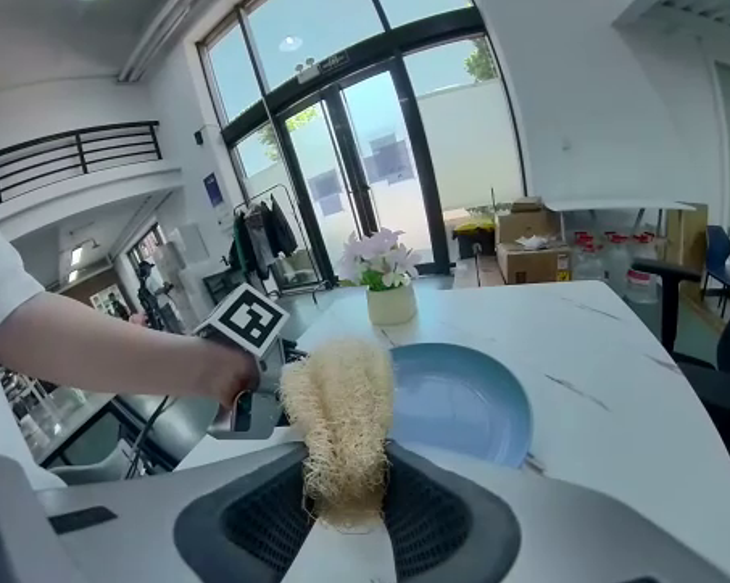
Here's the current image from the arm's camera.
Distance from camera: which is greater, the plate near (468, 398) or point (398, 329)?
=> point (398, 329)
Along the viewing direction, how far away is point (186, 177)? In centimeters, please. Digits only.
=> 322.2
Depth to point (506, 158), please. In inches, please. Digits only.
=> 83.8
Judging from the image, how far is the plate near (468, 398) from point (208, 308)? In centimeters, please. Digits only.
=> 425.0
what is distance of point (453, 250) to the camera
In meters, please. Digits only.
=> 2.663
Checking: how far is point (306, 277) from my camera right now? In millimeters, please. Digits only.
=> 3603
